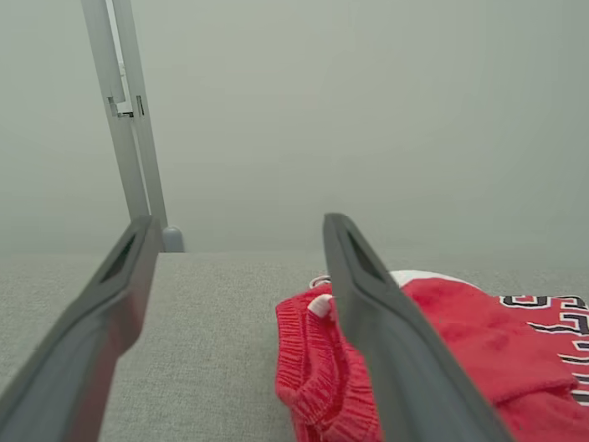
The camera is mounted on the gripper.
How far from the camera would you say the spot at pixel (8,261) is?
[A] 169 cm [B] 88 cm [C] 46 cm
[C] 46 cm

the spot at pixel (304,410) vs the spot at pixel (563,319), which is further away
[A] the spot at pixel (304,410) [B] the spot at pixel (563,319)
[B] the spot at pixel (563,319)

For the spot at pixel (286,187) and the spot at pixel (536,316), whose distance to the camera is larger?
[A] the spot at pixel (286,187) [B] the spot at pixel (536,316)
[A] the spot at pixel (286,187)

Compare the spot at pixel (197,285) with the spot at pixel (498,370): which one is closer to the camera?
[A] the spot at pixel (498,370) [B] the spot at pixel (197,285)
[A] the spot at pixel (498,370)

From the spot at pixel (197,285), how far is the spot at pixel (563,319)?
[A] 61 cm [B] 15 cm [C] 30 cm
[C] 30 cm

